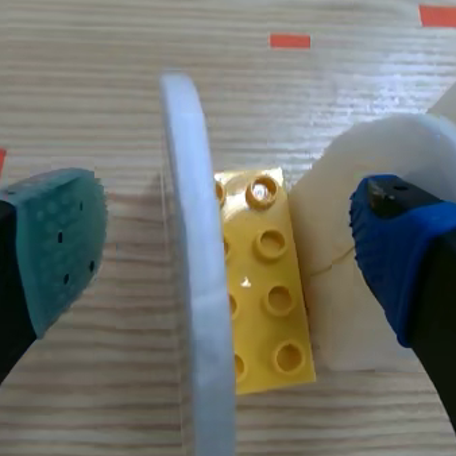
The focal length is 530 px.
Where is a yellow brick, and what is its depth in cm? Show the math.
Pixel: (265, 292)
Endpoints: (254, 170), (276, 387)
Size in pixels = √((276 - 254)² + (387 - 170)²) = 218 px
Real size ≈ 6.3 cm
Distance = focal length × real size / size in pixels = 530 × 6.3 / 218 = 15.3 cm
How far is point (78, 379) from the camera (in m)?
0.156
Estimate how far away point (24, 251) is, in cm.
10.4
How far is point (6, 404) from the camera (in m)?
0.151
